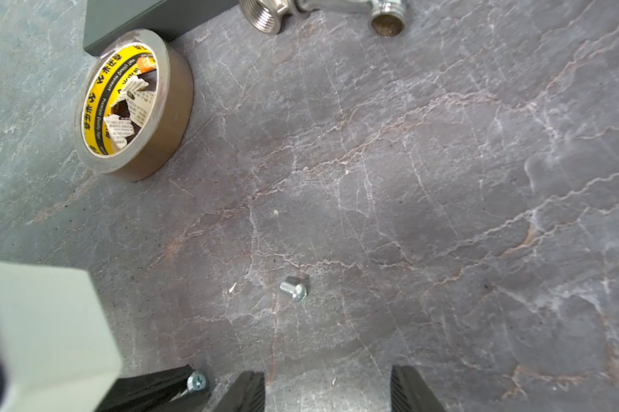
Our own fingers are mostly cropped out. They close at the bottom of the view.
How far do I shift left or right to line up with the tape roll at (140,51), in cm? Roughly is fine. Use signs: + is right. -14
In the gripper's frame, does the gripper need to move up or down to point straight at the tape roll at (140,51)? up
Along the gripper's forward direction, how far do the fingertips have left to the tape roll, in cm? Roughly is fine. 18
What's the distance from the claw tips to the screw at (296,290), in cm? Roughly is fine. 6
